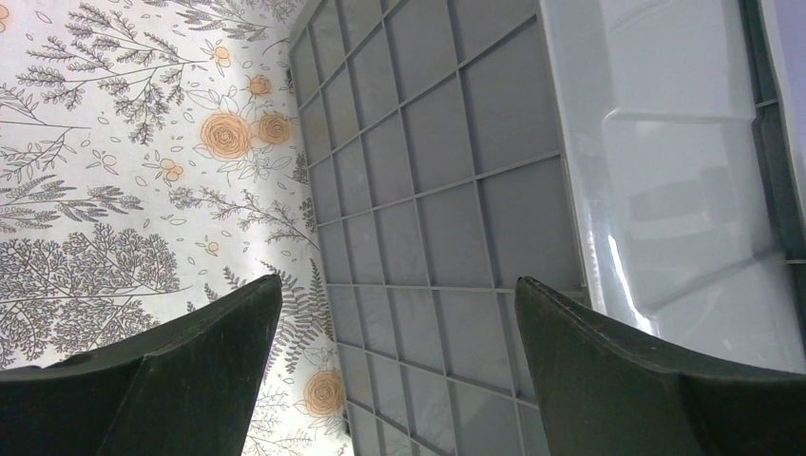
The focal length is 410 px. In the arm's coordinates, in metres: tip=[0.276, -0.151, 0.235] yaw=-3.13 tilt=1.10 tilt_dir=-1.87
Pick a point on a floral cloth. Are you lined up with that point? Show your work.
Floral cloth: at (158, 206)
Where the gripper would land if lowered straight down: (260, 287)
Error right in the image ≈ -0.079 m
Error up in the image ≈ 0.060 m
Image right, in the arm's axes = (cos(yaw), sin(yaw)) = (cos(-3.13), sin(-3.13)) = (-1.000, -0.012)
Image up, in the arm's axes = (-sin(yaw), cos(yaw)) = (0.012, -1.000)
Move = error right * image right + error up * image up = -0.079 * (-1.000, -0.012) + 0.060 * (0.012, -1.000) = (0.080, -0.059) m
New position = tip + move = (0.276, -0.151) + (0.080, -0.059) = (0.356, -0.210) m
Distance to move = sqrt(0.080^2 + (-0.059)^2) = 0.099 m
Lined up (within 0.02 m)? 0.099 >= 0.02, so no
